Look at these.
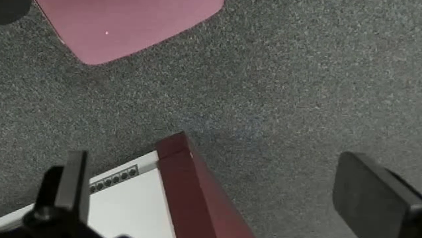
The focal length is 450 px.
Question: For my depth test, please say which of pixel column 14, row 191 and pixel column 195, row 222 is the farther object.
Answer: pixel column 14, row 191

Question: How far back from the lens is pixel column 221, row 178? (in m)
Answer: about 2.72 m

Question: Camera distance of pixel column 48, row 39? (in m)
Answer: about 1.64 m

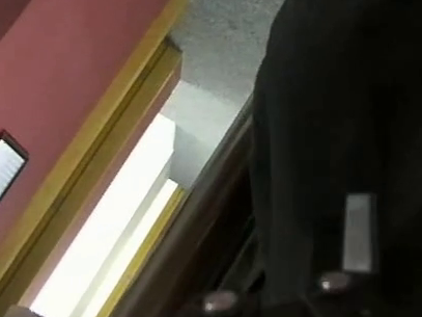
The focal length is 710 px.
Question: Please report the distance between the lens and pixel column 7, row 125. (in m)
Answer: about 2.39 m

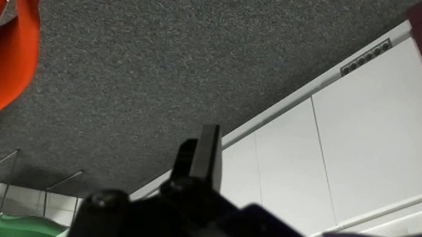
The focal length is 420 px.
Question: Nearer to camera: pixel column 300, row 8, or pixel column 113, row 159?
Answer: pixel column 300, row 8

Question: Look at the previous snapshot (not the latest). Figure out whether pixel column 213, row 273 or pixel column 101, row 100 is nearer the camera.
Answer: pixel column 213, row 273

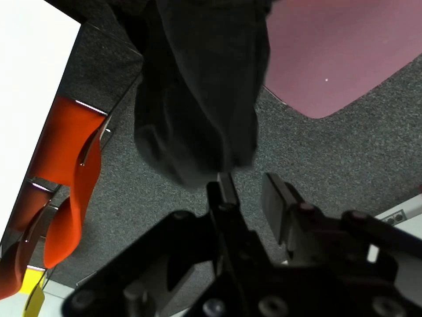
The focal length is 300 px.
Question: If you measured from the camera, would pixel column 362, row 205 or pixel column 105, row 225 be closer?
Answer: pixel column 362, row 205

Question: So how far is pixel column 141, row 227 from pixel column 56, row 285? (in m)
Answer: about 1.48 m

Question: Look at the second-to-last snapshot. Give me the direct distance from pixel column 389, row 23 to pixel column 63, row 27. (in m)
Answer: about 1.53 m

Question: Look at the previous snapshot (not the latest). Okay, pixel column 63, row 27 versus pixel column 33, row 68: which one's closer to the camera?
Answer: pixel column 33, row 68

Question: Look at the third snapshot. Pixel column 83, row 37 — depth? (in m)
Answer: about 2.01 m

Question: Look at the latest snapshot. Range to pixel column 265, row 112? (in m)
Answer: about 1.39 m

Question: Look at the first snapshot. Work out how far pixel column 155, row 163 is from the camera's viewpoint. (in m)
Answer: about 2.25 m

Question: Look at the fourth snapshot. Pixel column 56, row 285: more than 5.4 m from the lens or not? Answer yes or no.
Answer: no

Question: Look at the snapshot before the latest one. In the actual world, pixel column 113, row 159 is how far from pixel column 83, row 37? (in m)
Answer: about 1.28 m

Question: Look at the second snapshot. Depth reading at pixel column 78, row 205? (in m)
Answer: about 3.88 m

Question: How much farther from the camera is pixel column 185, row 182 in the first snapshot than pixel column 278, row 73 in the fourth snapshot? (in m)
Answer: 1.36 m

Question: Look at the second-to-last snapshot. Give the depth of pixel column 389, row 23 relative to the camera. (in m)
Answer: about 1.96 m

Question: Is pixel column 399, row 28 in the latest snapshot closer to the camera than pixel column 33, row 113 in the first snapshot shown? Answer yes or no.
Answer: yes

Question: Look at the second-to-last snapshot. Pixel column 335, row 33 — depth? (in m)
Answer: about 2.02 m

